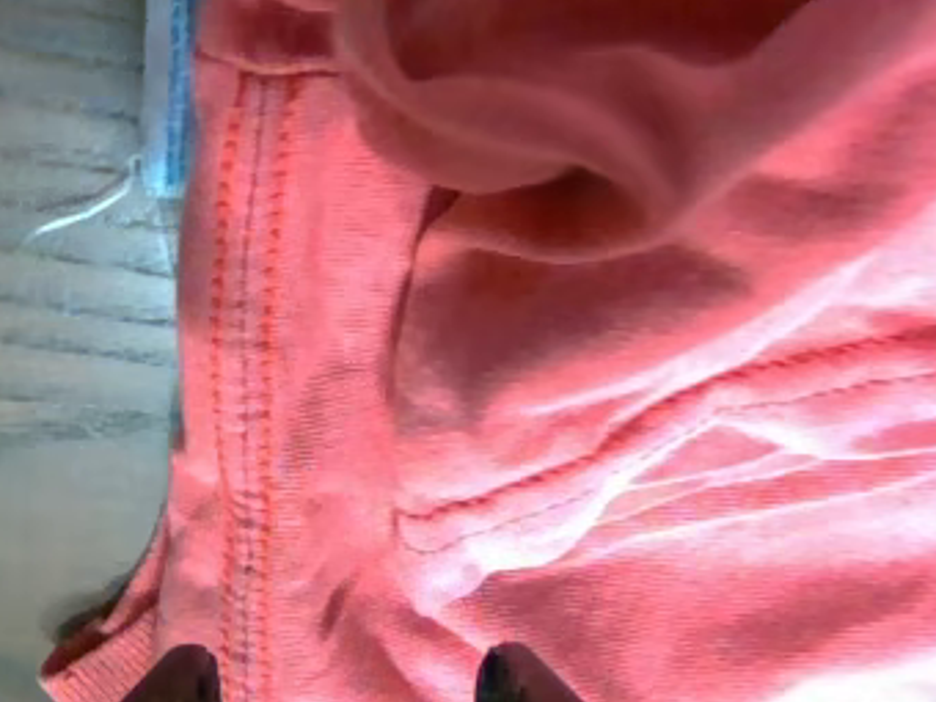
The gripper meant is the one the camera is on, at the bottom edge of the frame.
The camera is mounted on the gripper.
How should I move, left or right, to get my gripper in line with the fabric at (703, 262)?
Right
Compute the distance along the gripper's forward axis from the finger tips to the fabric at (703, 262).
Approximately 27 mm
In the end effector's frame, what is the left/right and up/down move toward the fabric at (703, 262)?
Right: 41 mm, up: 38 mm
